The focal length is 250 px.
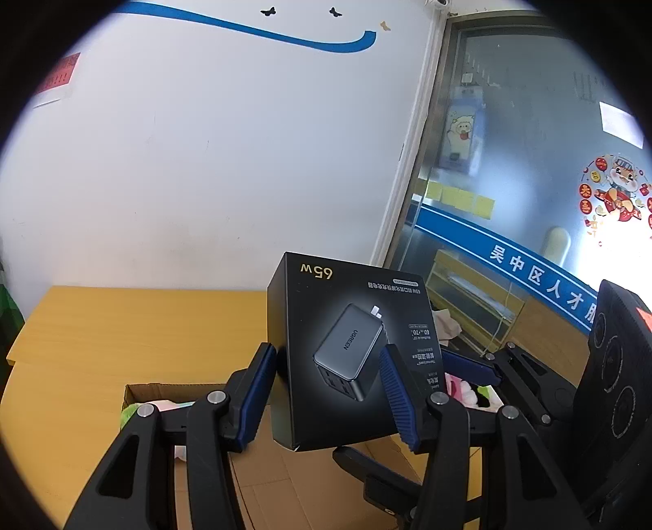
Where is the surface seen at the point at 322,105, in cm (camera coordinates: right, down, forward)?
(-1.2, -53.1, 62.0)

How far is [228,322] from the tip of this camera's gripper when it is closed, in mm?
598

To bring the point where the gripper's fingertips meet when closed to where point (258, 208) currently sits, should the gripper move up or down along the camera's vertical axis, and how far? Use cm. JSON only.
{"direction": "up", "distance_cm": 25.5}

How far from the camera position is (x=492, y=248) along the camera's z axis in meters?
0.664

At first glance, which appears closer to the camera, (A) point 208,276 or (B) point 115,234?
(B) point 115,234

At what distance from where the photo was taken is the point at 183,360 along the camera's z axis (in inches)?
19.34

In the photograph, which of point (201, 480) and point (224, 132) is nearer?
point (201, 480)

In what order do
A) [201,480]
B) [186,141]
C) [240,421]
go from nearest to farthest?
[201,480] < [240,421] < [186,141]

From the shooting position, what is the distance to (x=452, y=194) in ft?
2.600

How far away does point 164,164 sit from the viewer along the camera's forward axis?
516 millimetres

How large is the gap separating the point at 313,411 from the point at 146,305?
2.380 ft

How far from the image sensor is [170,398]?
1.124 ft

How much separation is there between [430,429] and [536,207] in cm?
78.2

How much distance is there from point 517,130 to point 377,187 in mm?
563

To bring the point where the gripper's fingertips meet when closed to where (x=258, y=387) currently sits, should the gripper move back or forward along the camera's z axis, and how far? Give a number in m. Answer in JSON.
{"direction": "back", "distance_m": 0.042}

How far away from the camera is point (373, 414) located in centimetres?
11.2

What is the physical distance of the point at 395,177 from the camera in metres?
0.853

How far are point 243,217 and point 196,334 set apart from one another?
14.23 inches

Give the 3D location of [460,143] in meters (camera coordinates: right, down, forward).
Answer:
(0.495, -0.512, 0.728)

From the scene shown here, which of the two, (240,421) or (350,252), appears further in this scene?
(350,252)

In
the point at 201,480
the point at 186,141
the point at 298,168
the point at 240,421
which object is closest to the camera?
the point at 201,480

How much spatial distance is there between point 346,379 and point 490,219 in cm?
80.1

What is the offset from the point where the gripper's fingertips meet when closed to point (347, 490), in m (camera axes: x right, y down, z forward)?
(0.035, 0.311, 0.178)

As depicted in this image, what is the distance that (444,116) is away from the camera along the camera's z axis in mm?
759

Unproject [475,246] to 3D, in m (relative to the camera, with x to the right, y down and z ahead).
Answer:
(0.492, -0.119, 0.721)

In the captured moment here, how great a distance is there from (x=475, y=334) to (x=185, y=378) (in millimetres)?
849

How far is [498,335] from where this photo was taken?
643 mm
